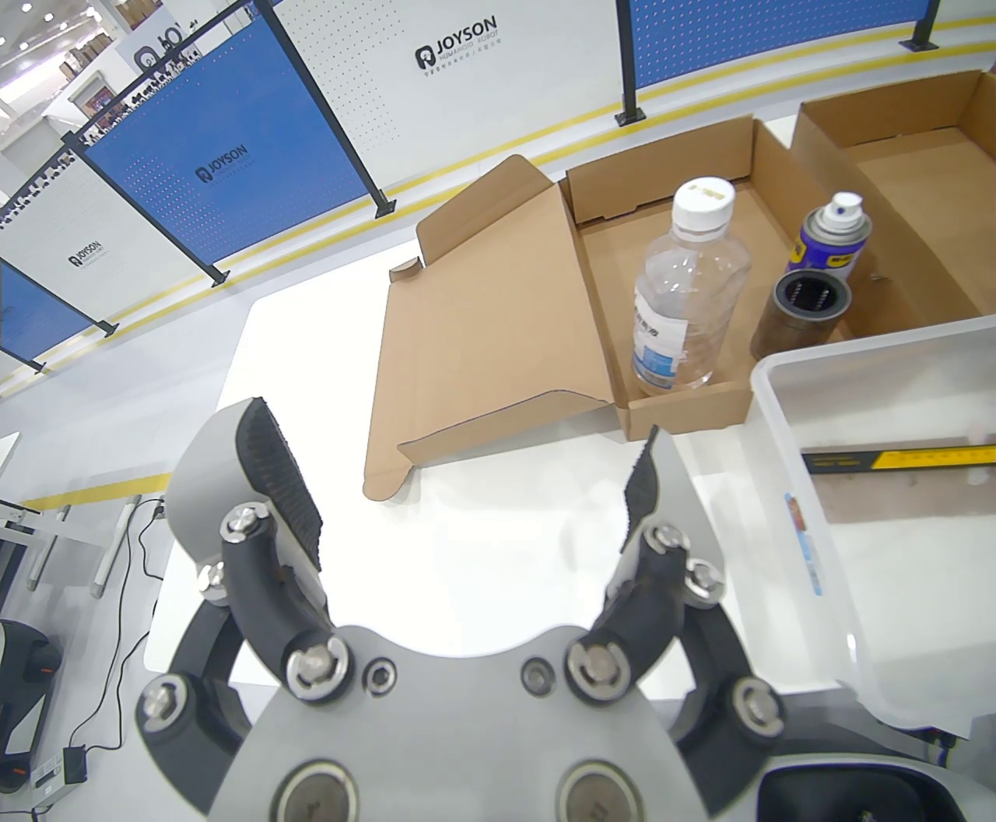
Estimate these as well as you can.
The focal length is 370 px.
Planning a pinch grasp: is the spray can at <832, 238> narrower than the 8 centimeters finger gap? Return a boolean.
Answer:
True
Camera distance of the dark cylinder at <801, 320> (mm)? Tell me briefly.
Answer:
Relative to the camera, the dark cylinder at <801, 320> sits at a depth of 257 millimeters.
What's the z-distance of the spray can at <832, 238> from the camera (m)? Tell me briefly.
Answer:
Seen from the camera, the spray can at <832, 238> lies at a depth of 0.250 meters.
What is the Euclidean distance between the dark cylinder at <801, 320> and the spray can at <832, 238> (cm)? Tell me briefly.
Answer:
The dark cylinder at <801, 320> and the spray can at <832, 238> are 6.3 centimeters apart.
